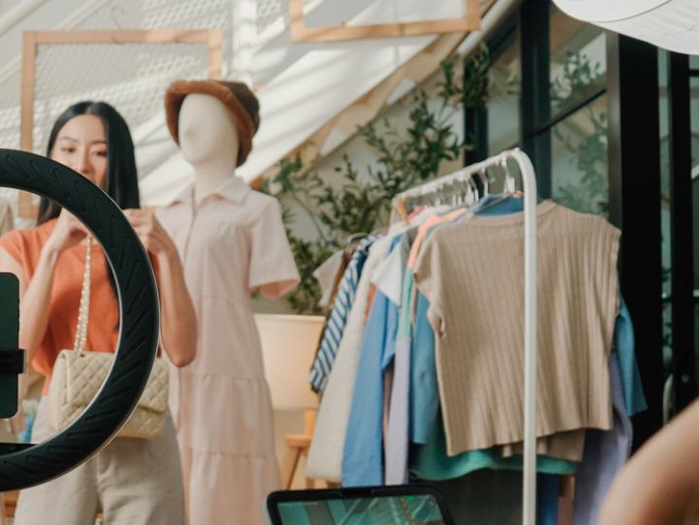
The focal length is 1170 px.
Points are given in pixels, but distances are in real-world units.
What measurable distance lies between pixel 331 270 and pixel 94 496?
4.06 feet

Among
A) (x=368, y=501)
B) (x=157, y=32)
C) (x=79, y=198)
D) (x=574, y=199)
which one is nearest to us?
(x=79, y=198)

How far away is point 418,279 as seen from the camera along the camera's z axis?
2624 millimetres

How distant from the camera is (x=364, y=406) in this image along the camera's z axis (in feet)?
8.92

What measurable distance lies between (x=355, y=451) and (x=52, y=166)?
82.0 inches

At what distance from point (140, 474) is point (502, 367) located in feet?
2.77

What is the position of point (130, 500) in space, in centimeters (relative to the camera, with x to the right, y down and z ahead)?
(-48, 52, 248)

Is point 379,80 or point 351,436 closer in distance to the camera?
point 351,436

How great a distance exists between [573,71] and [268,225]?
6.34 ft

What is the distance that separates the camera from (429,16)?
4.21 metres

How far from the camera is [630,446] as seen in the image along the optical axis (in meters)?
2.83

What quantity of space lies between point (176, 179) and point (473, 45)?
1.91m

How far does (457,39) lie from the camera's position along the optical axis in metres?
4.42

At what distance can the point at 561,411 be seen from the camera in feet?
8.89

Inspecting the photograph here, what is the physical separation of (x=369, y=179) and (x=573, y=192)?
1.22m

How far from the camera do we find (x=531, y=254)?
2.27 meters

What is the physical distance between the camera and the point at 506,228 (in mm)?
2715

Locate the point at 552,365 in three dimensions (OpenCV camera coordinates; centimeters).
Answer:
(46, 24, 275)

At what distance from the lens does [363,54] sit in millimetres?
4196

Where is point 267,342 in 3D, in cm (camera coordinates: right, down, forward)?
(-26, 25, 358)

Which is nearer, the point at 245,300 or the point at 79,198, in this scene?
the point at 79,198

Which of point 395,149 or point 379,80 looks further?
point 395,149

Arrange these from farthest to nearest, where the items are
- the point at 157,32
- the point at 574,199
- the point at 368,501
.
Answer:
the point at 574,199 > the point at 157,32 > the point at 368,501
